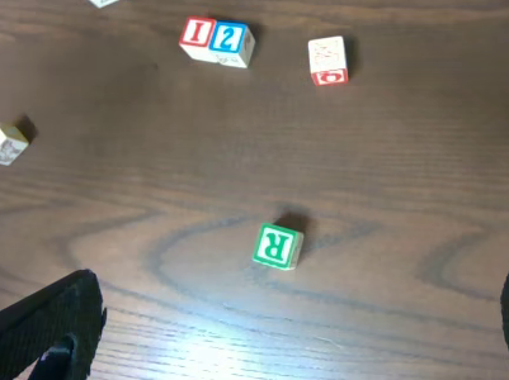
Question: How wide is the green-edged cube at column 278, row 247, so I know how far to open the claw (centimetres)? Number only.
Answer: 3.2

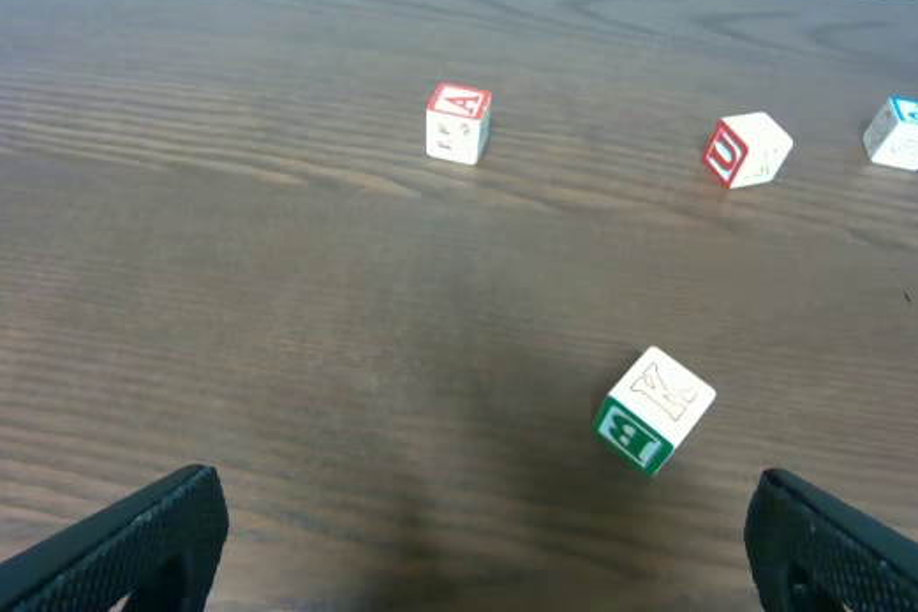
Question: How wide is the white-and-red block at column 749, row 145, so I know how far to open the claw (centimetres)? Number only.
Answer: 4.3

